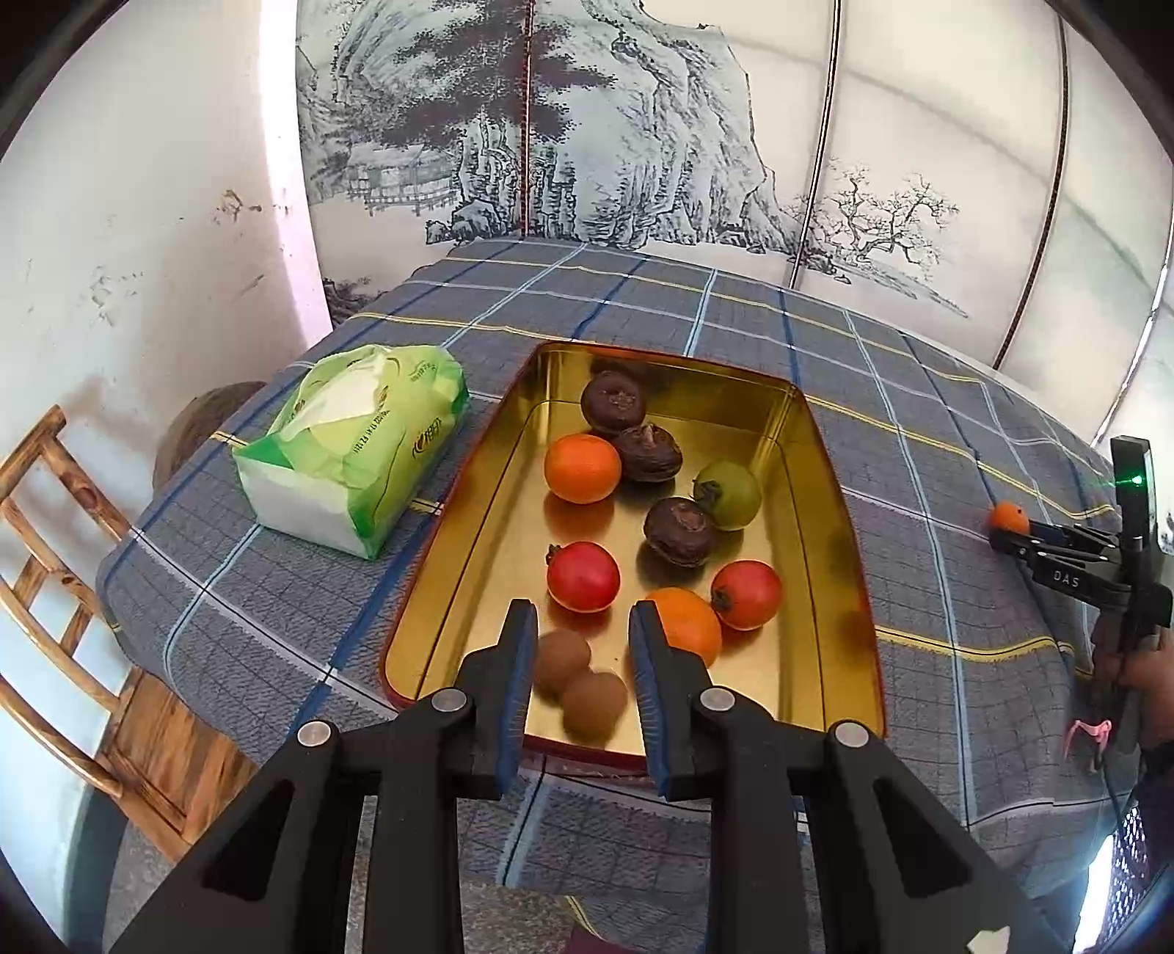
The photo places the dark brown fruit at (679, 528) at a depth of 20.8 centimetres.
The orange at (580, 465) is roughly 3.9 centimetres across.
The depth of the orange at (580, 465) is 22.3 centimetres.
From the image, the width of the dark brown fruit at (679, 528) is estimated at 3.6 centimetres.
